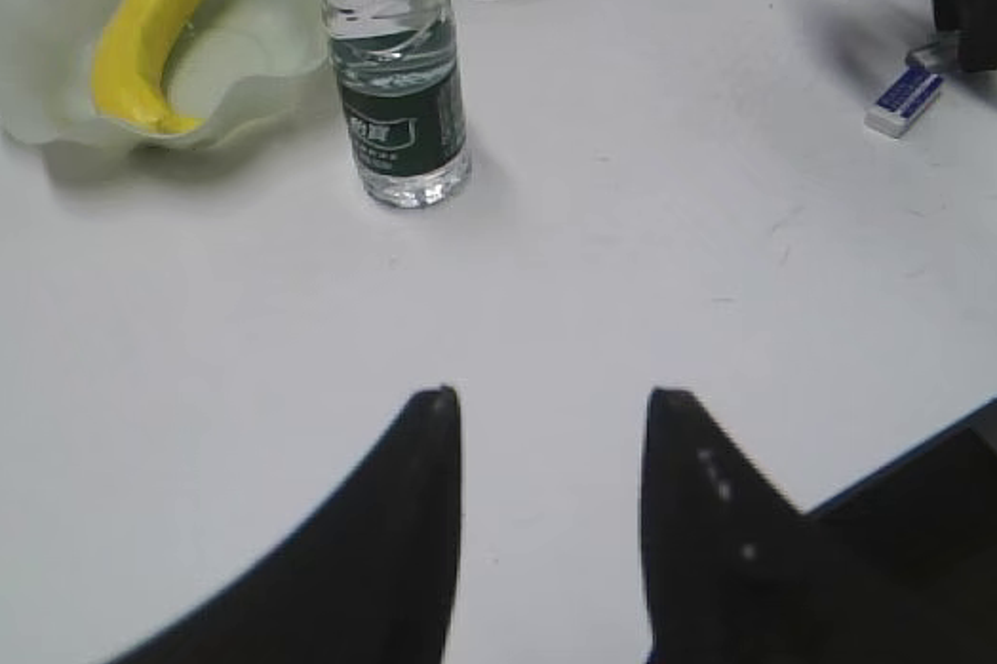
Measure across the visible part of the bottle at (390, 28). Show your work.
Real span ≈ 5.4 cm
Endpoints: (330, 41), (451, 17)
Span in pixels = √((451 − 330)² + (41 − 17)²) = 123 px
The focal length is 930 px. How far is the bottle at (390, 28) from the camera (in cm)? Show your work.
Distance = focal length × real span / span in pixels = 930 × 5.4 / 123 = 40.8 cm
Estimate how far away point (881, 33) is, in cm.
56.5
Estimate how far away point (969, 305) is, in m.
0.432
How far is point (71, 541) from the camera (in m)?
0.369
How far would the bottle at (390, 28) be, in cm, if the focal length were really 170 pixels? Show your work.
Distance = focal length × real span / span in pixels = 170 × 5.4 / 123 = 7.5 cm
